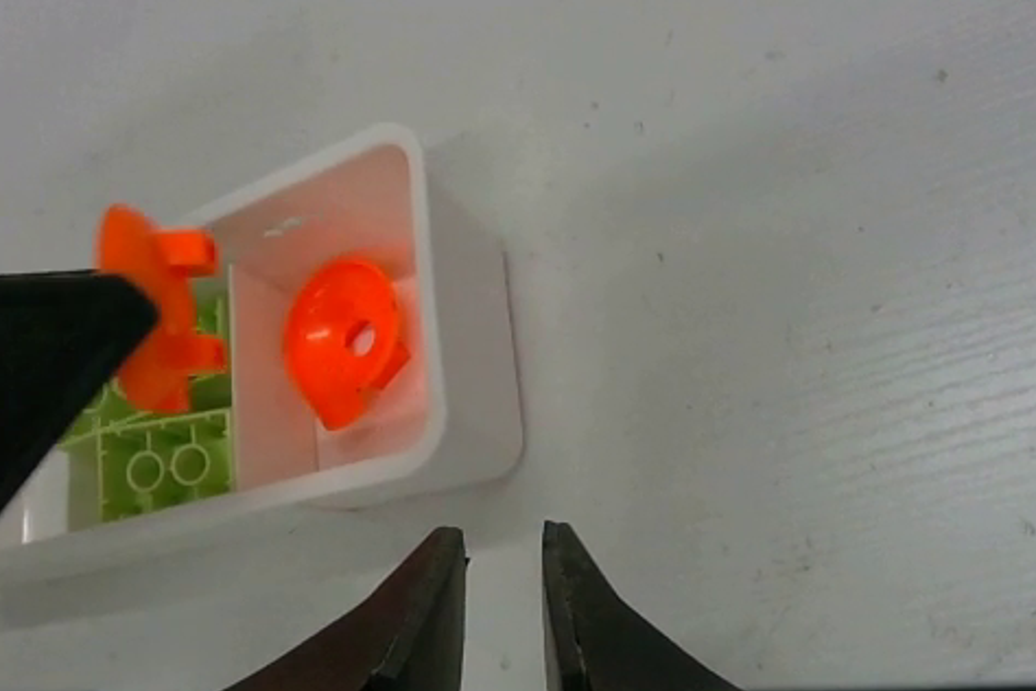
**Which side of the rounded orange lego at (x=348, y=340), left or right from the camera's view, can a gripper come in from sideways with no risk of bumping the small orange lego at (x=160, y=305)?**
right

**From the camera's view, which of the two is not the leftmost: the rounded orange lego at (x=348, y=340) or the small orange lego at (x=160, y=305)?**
the rounded orange lego

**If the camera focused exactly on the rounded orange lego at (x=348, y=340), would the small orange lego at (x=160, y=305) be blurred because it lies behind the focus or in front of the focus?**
in front of the focus

